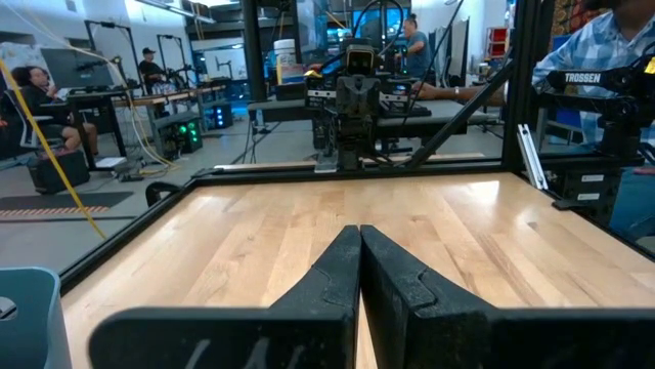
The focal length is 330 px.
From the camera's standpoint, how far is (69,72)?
3794 mm

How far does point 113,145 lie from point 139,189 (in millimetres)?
1451

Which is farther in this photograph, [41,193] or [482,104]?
[41,193]

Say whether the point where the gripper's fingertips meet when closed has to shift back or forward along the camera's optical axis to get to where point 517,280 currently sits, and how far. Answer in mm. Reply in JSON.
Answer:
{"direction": "forward", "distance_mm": 275}

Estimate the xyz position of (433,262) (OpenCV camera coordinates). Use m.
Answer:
(0.135, 0.098, 0.432)

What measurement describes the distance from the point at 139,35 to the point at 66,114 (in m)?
1.666

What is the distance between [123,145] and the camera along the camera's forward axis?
4.381 metres

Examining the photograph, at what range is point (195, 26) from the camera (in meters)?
5.016

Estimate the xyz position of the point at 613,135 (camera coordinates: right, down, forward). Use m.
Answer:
(0.631, -0.116, 0.730)

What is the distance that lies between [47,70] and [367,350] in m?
4.854

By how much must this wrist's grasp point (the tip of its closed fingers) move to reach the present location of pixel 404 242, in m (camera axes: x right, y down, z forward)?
(0.100, 0.060, 0.377)

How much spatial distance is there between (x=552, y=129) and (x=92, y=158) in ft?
17.603

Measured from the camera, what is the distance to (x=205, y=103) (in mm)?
5270

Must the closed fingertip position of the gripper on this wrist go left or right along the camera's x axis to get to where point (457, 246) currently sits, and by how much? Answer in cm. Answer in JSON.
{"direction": "right", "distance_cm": 17.0}

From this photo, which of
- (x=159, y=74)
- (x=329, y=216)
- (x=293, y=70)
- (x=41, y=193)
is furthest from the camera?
(x=159, y=74)

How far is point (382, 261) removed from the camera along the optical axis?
0.080m

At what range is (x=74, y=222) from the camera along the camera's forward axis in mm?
2801

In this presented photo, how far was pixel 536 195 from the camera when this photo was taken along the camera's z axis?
615mm

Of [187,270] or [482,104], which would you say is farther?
[482,104]

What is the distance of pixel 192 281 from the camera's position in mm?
428

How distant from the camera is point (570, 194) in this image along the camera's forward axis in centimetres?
75.1

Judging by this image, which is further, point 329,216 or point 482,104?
point 482,104

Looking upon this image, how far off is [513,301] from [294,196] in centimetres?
45.0

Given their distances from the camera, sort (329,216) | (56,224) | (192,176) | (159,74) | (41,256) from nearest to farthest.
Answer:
(329,216) → (192,176) → (41,256) → (56,224) → (159,74)

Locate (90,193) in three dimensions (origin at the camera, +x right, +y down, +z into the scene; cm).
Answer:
(-253.7, 5.5, 348.2)

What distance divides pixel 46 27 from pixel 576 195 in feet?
18.350

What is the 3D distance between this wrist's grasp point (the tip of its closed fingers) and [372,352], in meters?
0.236
